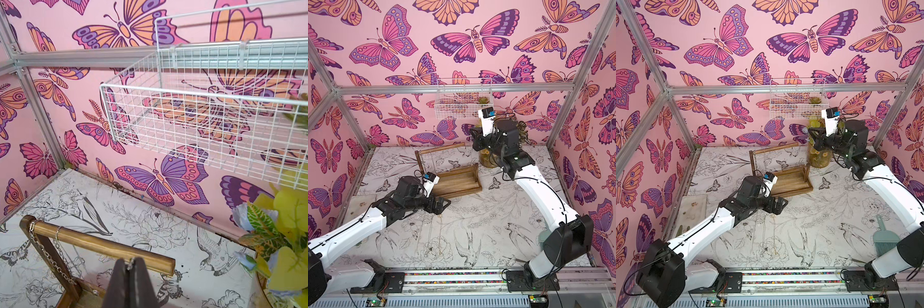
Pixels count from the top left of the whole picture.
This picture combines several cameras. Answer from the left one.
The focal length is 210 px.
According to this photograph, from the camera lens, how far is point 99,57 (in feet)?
1.423

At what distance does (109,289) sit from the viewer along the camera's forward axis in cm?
7.4

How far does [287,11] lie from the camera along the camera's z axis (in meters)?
0.292

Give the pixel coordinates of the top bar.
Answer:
(93, 243)

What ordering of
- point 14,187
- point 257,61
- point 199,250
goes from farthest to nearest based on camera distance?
point 14,187 → point 199,250 → point 257,61

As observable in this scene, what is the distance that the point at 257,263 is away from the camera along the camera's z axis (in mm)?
291

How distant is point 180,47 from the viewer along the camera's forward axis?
1.140 feet

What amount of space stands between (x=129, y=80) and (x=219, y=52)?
216 mm

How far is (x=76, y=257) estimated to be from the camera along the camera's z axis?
522 millimetres

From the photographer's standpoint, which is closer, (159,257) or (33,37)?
(159,257)

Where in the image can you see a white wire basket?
(256,113)

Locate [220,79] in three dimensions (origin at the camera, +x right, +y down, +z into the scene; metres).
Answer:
(0.110, -0.119, 0.376)

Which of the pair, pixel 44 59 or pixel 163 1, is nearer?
pixel 163 1

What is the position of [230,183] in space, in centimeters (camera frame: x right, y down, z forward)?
(16.4, 6.0, 48.6)

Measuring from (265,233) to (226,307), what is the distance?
23.8 cm

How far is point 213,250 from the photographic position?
1.685ft

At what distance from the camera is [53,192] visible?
709 millimetres

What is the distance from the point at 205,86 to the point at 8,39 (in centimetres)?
59.5

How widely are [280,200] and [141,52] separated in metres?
0.298
